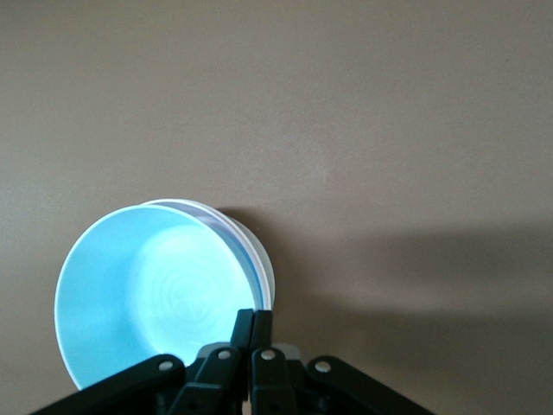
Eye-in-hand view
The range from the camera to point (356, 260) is 8.6in.
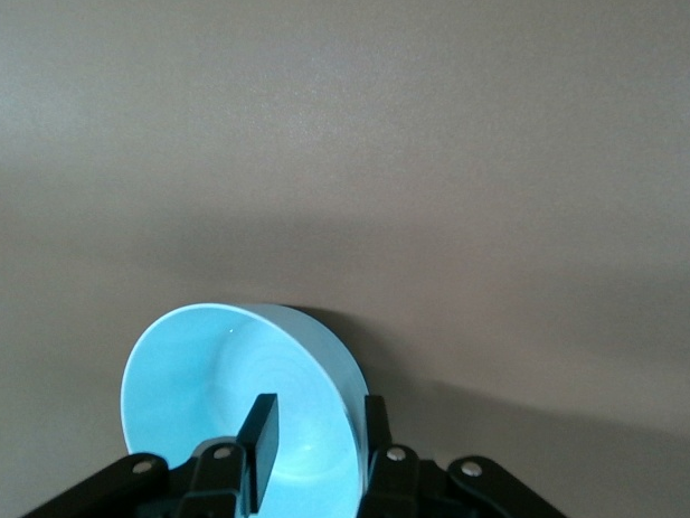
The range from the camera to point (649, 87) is 5.7in.
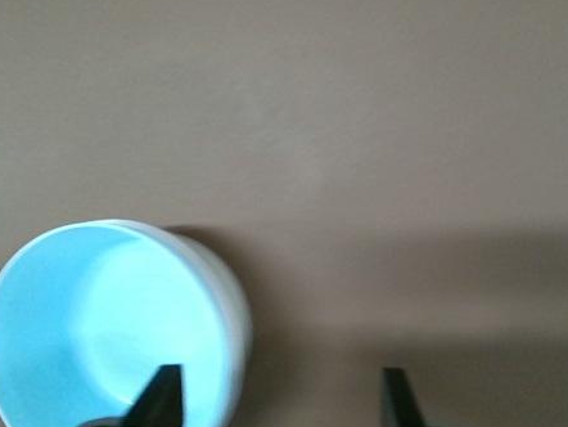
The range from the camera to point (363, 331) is 10.1in.
